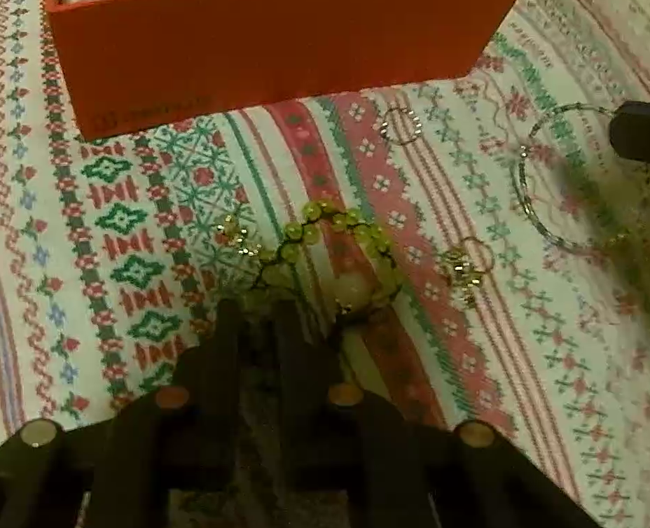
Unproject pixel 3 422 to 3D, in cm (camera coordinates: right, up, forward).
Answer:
(-9.0, -5.1, 9.4)

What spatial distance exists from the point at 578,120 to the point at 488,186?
0.096 meters

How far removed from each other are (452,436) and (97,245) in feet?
0.359

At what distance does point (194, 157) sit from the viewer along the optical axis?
0.138 m

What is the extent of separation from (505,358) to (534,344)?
1.5cm

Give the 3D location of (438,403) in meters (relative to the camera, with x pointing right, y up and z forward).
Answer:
(0.038, -0.046, 0.135)

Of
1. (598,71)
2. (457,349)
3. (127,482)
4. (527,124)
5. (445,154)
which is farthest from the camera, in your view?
(598,71)

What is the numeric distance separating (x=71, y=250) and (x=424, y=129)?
0.141 metres

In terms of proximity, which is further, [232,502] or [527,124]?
[527,124]

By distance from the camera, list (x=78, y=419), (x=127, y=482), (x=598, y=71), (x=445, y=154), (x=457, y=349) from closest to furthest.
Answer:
(x=127, y=482) → (x=78, y=419) → (x=457, y=349) → (x=445, y=154) → (x=598, y=71)

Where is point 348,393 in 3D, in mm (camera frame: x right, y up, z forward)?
(5, -26, 83)

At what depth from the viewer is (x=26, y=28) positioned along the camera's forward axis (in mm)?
130

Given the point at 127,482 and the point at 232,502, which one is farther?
the point at 232,502

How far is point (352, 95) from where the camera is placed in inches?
6.42

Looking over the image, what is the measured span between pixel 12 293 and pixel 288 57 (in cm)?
11.8

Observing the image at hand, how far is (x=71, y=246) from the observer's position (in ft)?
0.377

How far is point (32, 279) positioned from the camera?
10.9cm

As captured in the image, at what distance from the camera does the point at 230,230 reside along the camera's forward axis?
13.4cm

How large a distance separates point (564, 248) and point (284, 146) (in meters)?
0.132

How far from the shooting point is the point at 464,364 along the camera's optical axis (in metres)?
0.143

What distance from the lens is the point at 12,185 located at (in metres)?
0.112

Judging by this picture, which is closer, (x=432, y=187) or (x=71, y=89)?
(x=71, y=89)

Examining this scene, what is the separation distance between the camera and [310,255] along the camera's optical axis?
0.457 ft
